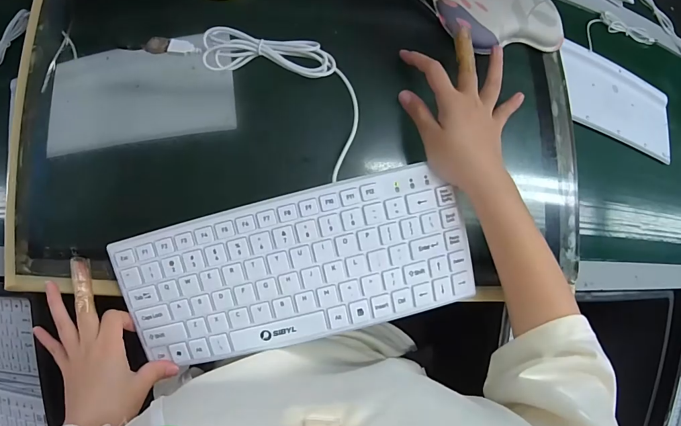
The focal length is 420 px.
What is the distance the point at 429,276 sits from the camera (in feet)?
1.15

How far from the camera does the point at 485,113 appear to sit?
0.35 metres

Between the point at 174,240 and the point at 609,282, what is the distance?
575mm

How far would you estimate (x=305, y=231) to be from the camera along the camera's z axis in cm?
33.3

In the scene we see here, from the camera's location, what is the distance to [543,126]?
40.4cm

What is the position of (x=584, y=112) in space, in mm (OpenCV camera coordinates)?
(360, -150, 517)

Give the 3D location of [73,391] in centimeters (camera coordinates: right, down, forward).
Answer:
(-20.3, 13.9, 25.3)

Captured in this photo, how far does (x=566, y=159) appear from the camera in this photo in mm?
405

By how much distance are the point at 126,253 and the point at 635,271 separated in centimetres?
67.5

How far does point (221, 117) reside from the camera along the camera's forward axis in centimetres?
43.8

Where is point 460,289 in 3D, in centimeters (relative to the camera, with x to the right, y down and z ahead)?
(10.9, 6.5, 35.8)

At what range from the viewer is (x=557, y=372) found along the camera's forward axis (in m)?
0.27

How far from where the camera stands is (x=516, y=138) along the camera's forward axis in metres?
0.40

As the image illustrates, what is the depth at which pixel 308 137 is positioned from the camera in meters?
0.41

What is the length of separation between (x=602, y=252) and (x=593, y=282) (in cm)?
4.4

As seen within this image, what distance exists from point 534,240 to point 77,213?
0.41 m
